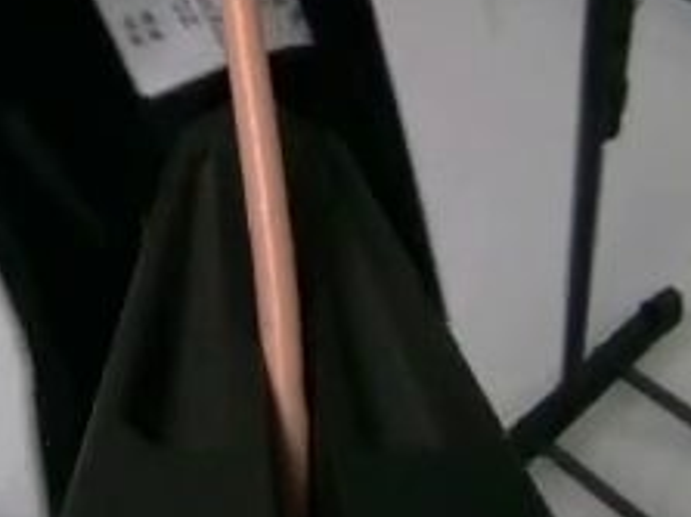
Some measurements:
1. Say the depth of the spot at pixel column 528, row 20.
about 5.7 feet
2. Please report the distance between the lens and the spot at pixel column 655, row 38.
about 5.5 feet
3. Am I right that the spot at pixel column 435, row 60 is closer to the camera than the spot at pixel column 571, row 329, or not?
no
